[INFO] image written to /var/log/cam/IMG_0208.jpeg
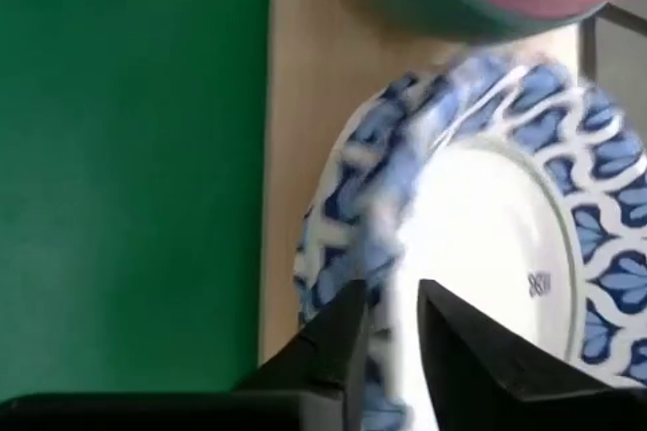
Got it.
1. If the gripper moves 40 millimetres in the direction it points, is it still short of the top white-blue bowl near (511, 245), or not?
yes
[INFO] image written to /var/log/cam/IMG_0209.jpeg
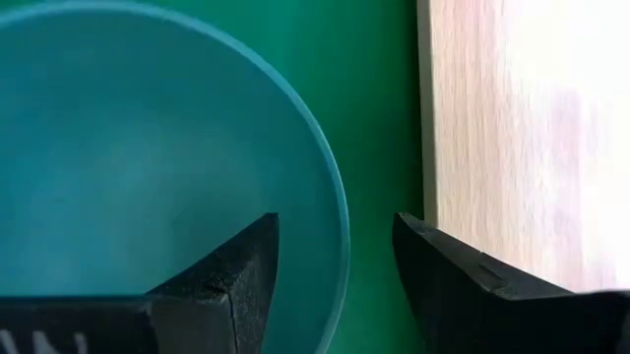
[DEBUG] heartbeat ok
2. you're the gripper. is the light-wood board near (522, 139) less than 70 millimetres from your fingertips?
no
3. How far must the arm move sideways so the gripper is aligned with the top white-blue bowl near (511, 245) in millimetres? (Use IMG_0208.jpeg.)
right: 56 millimetres
